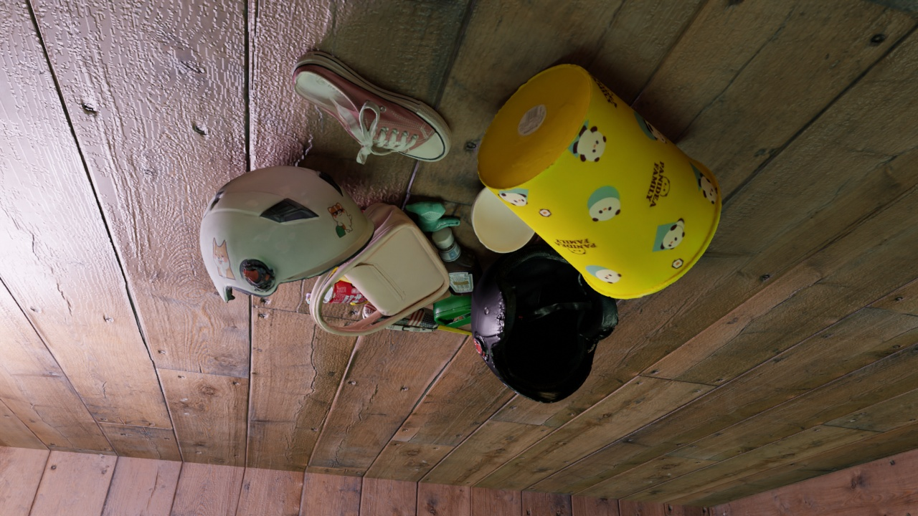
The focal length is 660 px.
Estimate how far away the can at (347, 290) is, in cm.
126.9
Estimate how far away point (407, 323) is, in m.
1.34
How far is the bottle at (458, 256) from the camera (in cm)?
122.1
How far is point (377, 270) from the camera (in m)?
1.06
